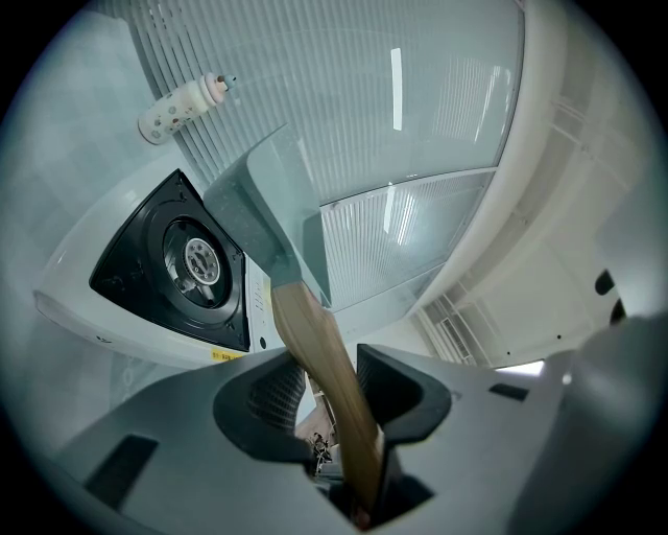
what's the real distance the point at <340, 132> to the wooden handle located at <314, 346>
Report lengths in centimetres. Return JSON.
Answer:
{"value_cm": 54.6}
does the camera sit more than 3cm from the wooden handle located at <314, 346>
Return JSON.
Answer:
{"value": true}
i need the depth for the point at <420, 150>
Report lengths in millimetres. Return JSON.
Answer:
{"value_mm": 502}
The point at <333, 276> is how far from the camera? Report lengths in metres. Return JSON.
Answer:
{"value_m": 0.986}
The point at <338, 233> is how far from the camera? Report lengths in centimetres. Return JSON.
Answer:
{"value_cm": 71.9}
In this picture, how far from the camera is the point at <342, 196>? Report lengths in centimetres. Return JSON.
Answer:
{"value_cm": 57.0}
